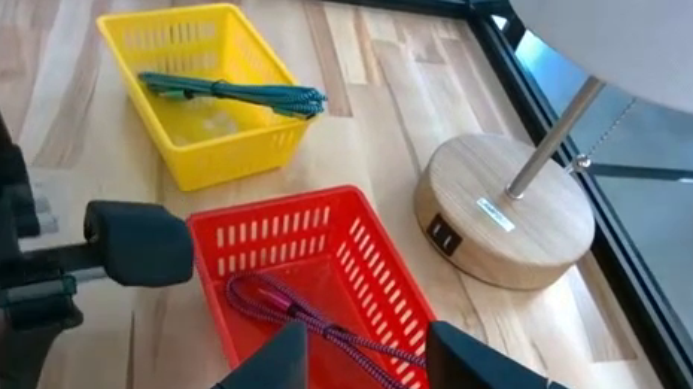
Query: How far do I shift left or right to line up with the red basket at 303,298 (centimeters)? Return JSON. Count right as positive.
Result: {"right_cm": -2.8}
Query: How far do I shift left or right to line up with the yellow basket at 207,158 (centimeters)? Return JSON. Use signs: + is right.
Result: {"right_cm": -9.5}
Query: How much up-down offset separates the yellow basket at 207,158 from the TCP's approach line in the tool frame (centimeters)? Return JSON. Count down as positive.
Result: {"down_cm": -0.8}
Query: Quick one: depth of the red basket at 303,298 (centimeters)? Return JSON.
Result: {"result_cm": 29.0}
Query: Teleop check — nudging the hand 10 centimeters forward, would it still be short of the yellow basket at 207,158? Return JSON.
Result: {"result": true}
